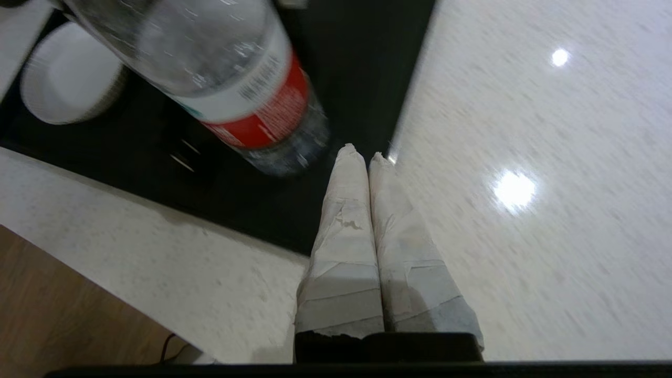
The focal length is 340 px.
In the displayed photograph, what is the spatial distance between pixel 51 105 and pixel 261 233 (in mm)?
248

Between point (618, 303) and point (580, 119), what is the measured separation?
11.6cm

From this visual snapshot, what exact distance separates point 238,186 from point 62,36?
0.256 m

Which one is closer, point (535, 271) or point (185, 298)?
point (535, 271)

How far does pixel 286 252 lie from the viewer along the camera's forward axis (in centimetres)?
24.3

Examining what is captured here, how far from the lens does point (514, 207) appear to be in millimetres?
218

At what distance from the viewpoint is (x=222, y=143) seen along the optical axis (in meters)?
0.274

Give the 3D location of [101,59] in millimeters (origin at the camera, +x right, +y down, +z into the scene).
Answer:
(-226, -125, 320)

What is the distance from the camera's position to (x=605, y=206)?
207mm

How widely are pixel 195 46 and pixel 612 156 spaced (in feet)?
0.805

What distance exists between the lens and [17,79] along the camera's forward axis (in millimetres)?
346

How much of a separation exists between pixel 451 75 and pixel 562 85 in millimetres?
73

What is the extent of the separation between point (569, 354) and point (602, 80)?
0.583 feet

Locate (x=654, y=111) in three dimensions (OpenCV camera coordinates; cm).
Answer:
(20.1, -5.1, 21.5)

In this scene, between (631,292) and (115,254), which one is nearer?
(631,292)

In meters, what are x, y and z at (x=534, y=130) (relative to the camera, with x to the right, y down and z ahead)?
(0.132, -0.041, 0.228)

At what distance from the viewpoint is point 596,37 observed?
23.4 cm

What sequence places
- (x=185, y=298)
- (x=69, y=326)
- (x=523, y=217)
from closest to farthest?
(x=523, y=217) → (x=185, y=298) → (x=69, y=326)

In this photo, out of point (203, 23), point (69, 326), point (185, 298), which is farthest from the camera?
point (69, 326)

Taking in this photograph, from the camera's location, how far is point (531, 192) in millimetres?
218

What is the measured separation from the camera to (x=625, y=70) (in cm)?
22.5

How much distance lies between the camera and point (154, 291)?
0.258 meters

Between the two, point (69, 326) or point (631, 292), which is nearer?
point (631, 292)
